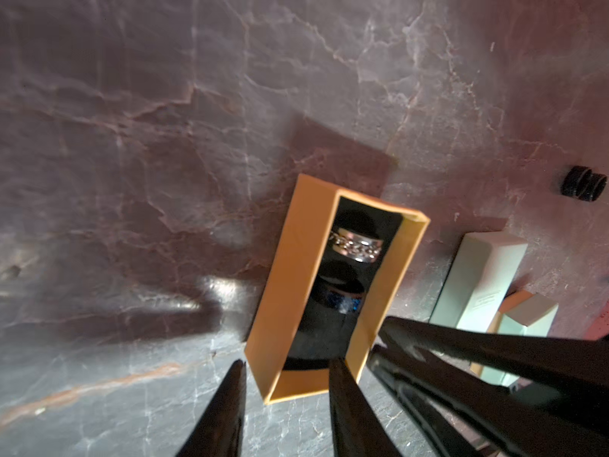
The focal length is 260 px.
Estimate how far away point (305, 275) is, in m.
0.087
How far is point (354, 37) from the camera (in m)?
0.087
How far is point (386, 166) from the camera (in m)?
0.114
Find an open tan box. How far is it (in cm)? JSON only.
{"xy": [292, 276], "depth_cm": 9.2}
